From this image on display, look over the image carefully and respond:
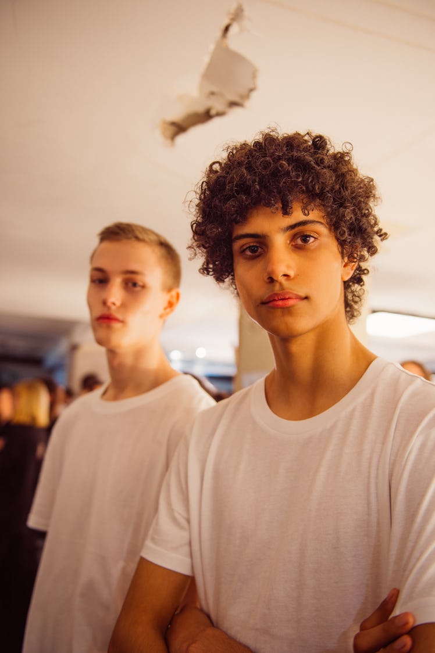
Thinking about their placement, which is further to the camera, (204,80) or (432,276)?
(432,276)

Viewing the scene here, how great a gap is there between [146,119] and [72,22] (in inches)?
31.3

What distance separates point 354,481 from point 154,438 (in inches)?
29.8

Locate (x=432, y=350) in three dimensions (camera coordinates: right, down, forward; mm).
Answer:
(4679, 524, 10570)

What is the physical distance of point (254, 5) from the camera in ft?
6.18

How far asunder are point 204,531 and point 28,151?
292 cm

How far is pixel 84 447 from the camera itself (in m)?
1.70

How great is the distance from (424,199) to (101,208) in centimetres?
256

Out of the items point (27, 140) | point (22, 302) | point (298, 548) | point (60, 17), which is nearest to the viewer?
point (298, 548)

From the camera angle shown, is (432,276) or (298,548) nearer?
(298,548)

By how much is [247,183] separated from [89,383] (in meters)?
4.92

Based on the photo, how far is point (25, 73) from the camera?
2385mm

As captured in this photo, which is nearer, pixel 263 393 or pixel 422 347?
pixel 263 393

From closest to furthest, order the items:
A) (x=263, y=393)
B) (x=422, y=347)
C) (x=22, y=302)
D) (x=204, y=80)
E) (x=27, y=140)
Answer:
(x=263, y=393) < (x=204, y=80) < (x=27, y=140) < (x=22, y=302) < (x=422, y=347)

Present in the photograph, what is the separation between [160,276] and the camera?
1.77 metres

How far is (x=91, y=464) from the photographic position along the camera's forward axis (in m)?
1.65

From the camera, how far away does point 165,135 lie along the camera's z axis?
2955 millimetres

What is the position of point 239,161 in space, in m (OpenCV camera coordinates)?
(0.05, -0.41, 1.21)

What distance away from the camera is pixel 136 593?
3.54ft

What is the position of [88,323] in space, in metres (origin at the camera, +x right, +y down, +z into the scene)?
(-2.61, -0.05, 9.80)

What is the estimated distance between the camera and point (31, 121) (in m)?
2.81

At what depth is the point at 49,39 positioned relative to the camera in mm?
2133

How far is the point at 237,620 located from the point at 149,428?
67 centimetres
